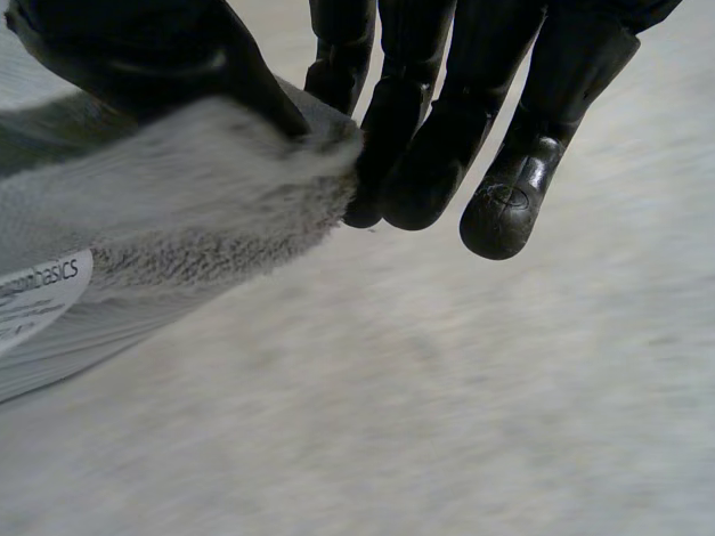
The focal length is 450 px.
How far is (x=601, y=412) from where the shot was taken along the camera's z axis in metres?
0.577

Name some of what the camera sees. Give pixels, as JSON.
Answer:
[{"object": "white sewn-in label", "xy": [32, 294]}]

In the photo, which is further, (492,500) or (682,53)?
(682,53)

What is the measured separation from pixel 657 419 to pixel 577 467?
0.128m

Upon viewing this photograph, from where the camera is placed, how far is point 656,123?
68.8cm

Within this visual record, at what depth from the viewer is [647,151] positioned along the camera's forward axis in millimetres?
675

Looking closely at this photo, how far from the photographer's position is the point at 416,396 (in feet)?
1.843

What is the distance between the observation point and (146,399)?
1.751 ft

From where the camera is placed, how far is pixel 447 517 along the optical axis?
53.2cm

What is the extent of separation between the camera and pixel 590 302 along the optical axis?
61.0cm

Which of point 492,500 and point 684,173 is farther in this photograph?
point 684,173

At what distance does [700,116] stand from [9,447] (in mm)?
1053

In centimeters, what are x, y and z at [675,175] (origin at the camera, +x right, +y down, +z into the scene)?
(47.6, -13.9, 66.9)

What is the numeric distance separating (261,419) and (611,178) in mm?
593

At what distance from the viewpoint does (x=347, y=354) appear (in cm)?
56.7

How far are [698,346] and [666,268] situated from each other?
0.364ft

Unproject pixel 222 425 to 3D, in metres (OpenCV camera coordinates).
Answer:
(-0.160, 0.188, 0.534)
